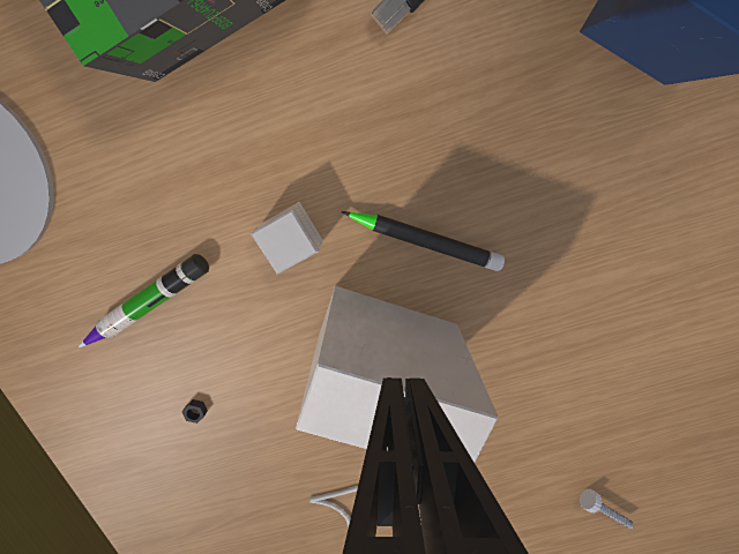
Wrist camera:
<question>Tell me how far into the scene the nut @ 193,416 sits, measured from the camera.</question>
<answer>~28.5 cm</answer>
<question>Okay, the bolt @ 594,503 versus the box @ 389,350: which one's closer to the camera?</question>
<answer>the box</answer>
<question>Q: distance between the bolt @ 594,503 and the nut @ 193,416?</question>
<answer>~28.0 cm</answer>
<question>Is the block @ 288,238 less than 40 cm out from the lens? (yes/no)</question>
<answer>yes</answer>
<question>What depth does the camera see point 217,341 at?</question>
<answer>~27.1 cm</answer>
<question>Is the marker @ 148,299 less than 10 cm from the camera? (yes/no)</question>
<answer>no</answer>
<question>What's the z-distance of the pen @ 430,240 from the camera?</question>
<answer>~23.9 cm</answer>
